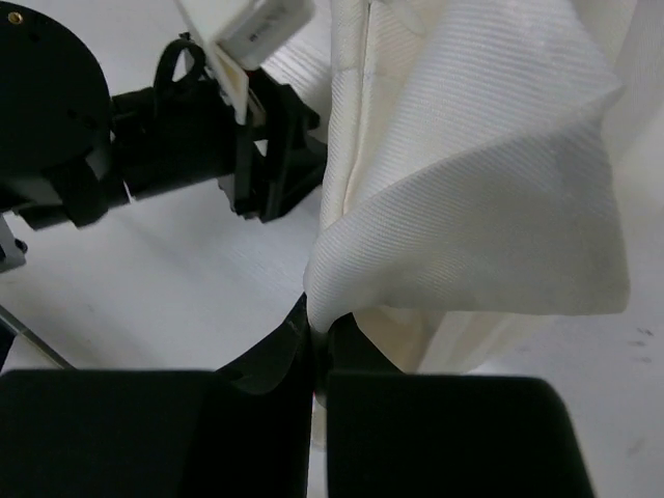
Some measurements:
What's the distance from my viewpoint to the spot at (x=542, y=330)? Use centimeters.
Maybe 32.7 cm.

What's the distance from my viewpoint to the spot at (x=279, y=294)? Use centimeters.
Maybe 38.2 cm.

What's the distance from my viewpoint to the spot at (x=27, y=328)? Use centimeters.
Maybe 47.7 cm.

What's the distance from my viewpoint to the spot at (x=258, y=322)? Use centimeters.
Maybe 39.4 cm.

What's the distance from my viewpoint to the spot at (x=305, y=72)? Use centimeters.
Maybe 33.2 cm.

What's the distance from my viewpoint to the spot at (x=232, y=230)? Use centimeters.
Maybe 38.0 cm.

